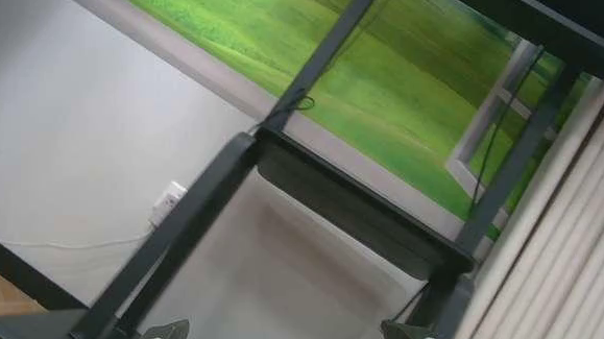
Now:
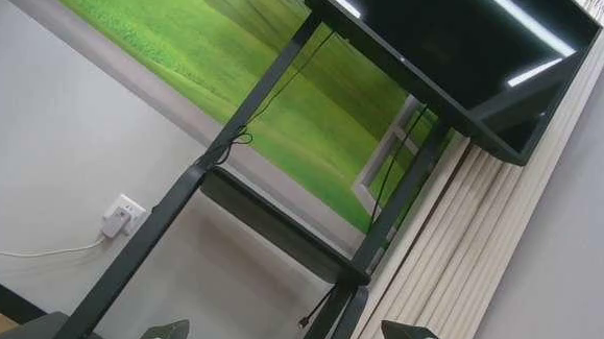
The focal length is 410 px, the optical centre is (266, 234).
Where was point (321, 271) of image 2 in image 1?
[410, 264]
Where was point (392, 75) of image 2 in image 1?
[491, 14]
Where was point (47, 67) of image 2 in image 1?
[101, 56]
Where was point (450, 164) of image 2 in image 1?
[583, 122]
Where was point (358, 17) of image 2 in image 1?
out of view
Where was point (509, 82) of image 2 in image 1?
out of view
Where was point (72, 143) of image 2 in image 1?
[123, 130]
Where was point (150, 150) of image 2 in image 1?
[204, 133]
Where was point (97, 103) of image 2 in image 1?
[149, 88]
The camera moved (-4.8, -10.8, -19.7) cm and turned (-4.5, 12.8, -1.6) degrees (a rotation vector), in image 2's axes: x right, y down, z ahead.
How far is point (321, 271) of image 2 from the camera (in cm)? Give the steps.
In image 1: (410, 264)
Lens distortion: small
With the camera's turn undone = (410, 264) rotated by (4.5, -12.8, 1.6) degrees = (312, 233)
Shift in y = 233 − 271 = -38 px
Pixels from centre = 233 − 234 = -1 px
Depth = (focal length × move down − pixels from centre × move ahead) / shift = (410 × (-10.8) − (-1) × (-19.7)) / (-38) = (-4428 − 19.7) / (-38) = -4447.7 / (-38) = 117.0 cm
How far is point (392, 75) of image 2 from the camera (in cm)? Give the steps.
In image 1: (491, 14)
Lens distortion: small
With the camera's turn undone = (491, 14) rotated by (4.5, -12.8, 1.6) degrees = (396, -1)
Shift in y = -1 − 75 = -76 px
Pixels from centre = -1 − 234 = -235 px
Depth = (focal length × move down − pixels from centre × move ahead) / shift = (410 × (-10.8) − (-235) × (-19.7)) / (-76) = (-4428 − 4629.5) / (-76) = -9057.5 / (-76) = 119.2 cm
